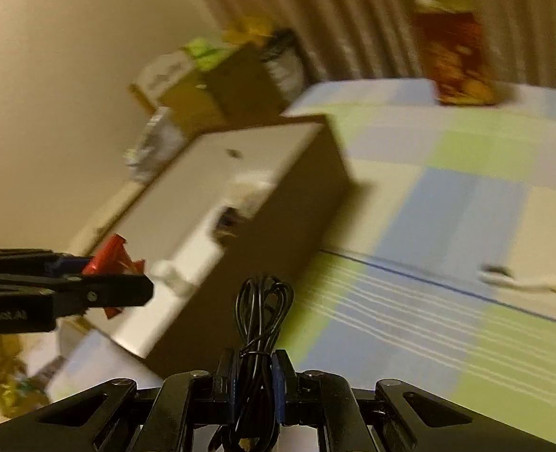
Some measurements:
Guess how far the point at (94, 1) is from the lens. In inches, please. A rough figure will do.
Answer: In this image, the depth of the point at (94, 1) is roughly 53 in.
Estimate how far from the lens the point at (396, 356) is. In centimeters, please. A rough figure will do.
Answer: The z-distance from the camera to the point at (396, 356) is 29 cm.
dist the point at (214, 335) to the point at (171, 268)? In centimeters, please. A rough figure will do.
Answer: Measured in 3D, the distance from the point at (214, 335) to the point at (171, 268) is 17 cm.
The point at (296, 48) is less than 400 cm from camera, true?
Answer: Yes.
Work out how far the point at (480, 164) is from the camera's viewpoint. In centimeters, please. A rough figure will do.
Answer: The point at (480, 164) is at a depth of 41 cm.
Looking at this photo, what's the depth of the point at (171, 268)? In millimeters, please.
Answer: The range from the camera to the point at (171, 268) is 445 mm.
